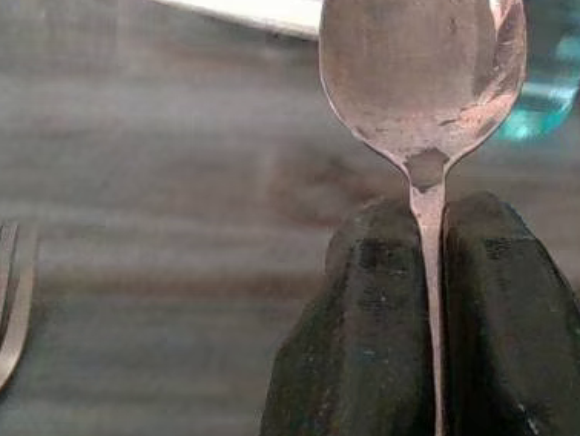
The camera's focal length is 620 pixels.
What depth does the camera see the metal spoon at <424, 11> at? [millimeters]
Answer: Approx. 113 mm.
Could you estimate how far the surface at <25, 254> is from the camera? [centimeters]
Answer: Approx. 20.0 cm.
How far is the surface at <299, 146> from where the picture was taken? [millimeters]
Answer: Approx. 260 mm.
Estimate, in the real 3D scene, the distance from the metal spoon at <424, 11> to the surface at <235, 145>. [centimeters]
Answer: Approx. 15.2 cm.
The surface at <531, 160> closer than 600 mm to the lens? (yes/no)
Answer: Yes.
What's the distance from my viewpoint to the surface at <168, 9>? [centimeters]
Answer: Approx. 36.4 cm.
